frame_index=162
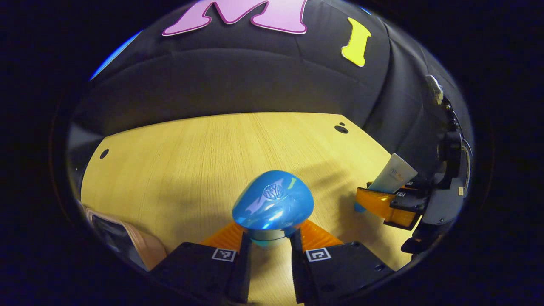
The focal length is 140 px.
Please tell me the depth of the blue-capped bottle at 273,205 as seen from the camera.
7.7 centimetres
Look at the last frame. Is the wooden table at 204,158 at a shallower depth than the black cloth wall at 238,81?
Yes
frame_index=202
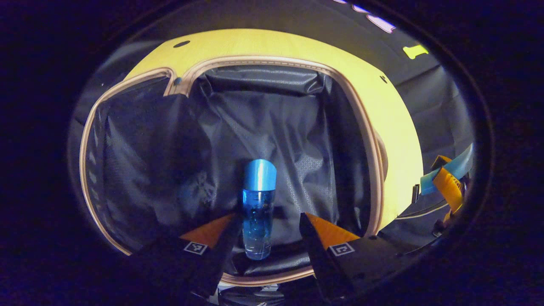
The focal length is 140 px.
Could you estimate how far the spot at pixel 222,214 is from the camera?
14.9 centimetres
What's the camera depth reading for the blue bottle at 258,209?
12.8 centimetres
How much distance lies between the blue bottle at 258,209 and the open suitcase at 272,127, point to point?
12.3 centimetres
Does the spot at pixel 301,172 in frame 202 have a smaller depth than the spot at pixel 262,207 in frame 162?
No
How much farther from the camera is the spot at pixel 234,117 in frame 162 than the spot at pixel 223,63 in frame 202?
26.4 centimetres
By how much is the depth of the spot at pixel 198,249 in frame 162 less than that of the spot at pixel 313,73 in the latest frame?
10.5 centimetres
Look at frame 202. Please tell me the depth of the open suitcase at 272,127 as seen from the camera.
19.0 centimetres
